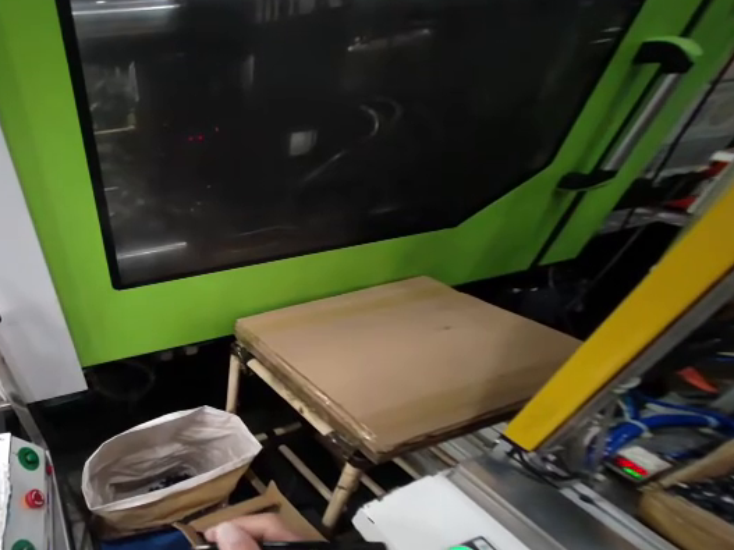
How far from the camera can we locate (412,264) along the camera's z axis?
129.7cm

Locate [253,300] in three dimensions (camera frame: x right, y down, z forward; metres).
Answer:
(-0.230, 0.074, 1.016)

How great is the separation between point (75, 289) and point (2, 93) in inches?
16.65

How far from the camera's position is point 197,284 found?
0.88 metres

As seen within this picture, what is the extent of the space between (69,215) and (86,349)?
0.40 metres

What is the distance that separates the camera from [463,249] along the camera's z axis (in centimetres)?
134.2

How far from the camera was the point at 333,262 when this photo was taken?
1126mm

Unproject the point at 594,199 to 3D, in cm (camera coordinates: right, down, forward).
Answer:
(51.1, -24.7, 158.6)

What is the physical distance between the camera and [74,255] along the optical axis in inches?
25.33

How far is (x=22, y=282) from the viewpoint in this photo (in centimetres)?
57.1

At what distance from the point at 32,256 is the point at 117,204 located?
28.79 inches

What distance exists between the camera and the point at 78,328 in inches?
29.06

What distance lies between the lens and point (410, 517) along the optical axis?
535mm

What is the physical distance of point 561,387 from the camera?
0.51 meters

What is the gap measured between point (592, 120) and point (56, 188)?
44.75 inches

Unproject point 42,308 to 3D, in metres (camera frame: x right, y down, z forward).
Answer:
(-0.521, 0.069, 0.623)
